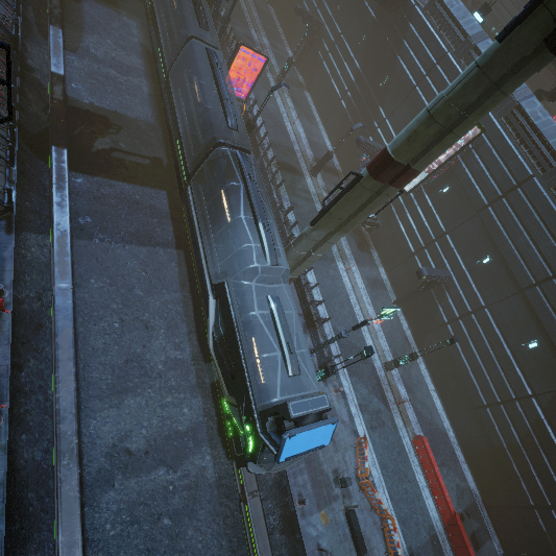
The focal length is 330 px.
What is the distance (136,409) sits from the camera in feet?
46.1

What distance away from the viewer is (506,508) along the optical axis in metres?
20.1

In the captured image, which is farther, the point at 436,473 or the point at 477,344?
the point at 477,344

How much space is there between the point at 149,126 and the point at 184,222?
7.69 m

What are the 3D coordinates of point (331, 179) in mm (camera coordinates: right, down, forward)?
(4959, -8929, 31215)

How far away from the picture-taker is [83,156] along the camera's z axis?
19073mm

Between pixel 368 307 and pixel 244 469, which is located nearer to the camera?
pixel 244 469

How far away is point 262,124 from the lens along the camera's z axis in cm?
2729

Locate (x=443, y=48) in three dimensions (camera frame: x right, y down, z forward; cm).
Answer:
(1240, -1699, 2553)

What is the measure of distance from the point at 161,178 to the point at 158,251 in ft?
18.1

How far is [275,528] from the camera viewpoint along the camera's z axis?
46.8 feet

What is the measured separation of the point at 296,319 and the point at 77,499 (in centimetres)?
1299

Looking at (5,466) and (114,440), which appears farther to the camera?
(114,440)

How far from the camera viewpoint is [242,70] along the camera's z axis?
32.0 meters

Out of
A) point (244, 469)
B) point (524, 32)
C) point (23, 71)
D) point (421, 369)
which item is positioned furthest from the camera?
point (421, 369)

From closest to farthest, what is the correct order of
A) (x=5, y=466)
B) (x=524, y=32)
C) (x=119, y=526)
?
(x=524, y=32)
(x=5, y=466)
(x=119, y=526)

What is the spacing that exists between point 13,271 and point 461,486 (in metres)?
27.3

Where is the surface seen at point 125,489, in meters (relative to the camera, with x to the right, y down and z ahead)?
(-5.78, 8.09, 12.45)

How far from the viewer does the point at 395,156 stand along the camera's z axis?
1285cm

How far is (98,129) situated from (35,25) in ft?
25.4

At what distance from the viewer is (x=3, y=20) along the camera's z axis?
704 inches

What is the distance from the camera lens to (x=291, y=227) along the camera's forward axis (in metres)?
23.5

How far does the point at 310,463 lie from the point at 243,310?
833 centimetres
